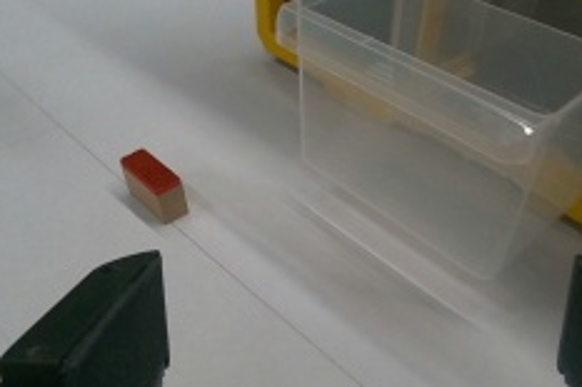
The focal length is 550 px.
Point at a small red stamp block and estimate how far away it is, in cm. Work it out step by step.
Position in the image: (153, 183)
Edges: (123, 158), (185, 212)
Size in the image = √((185 - 123)² + (212 - 158)²) = 82 px
Actual size ≈ 4.2 cm
Depth = focal length × actual size / size in the image = 550 × 4.2 / 82 = 28.2 cm
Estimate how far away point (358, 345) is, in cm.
23.1
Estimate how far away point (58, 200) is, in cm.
29.0
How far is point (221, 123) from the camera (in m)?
0.345
